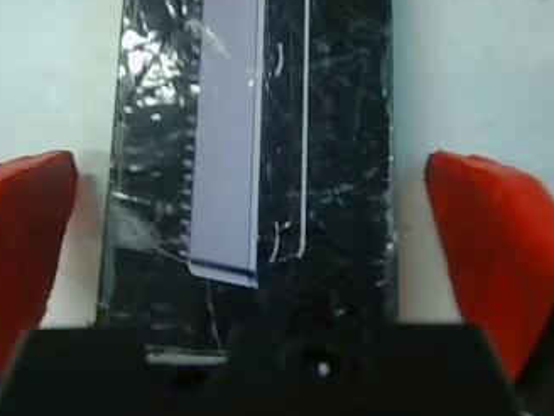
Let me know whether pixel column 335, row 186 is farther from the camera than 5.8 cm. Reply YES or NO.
YES
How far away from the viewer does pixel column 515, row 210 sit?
Approximately 9.3 cm
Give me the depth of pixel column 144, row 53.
Approximately 12.5 cm
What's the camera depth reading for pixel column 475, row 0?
Approximately 15.4 cm
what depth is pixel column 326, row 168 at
Approximately 11.7 cm
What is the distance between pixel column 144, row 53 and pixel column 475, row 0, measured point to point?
Approximately 9.8 cm
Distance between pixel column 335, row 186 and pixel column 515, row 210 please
Approximately 3.8 cm
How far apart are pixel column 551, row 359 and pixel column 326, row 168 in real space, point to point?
Approximately 5.8 cm
